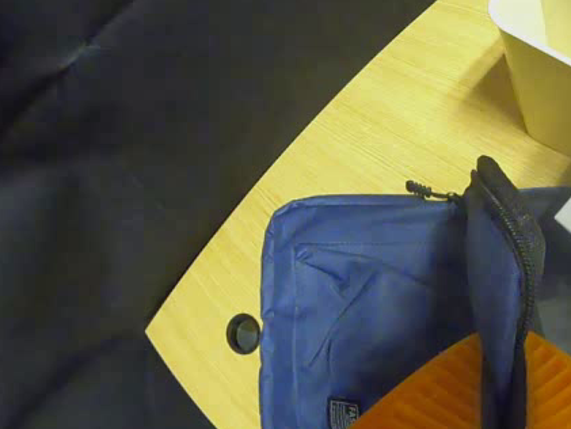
**Question:** Tell me the distance between the camera and the spot at pixel [468, 88].
**Answer:** Approximately 48.6 cm.

**Question:** Tell me the distance between the camera and the spot at pixel [164, 152].
**Answer:** Approximately 46.8 cm.

**Question:** Tell me the distance between the camera and the spot at pixel [267, 64].
**Answer:** Approximately 47.2 cm.

**Question:** Tell me the distance between the camera and the spot at pixel [368, 121].
**Answer:** Approximately 55.1 cm.

**Question:** Tell me the distance between the camera and the spot at pixel [556, 177].
**Answer:** Approximately 38.6 cm.

**Question:** Tell me the distance between the camera and the spot at pixel [167, 280].
**Answer:** Approximately 61.2 cm.

**Question:** Let me know the depth of the spot at pixel [155, 306].
**Answer:** 63.1 cm, roughly.

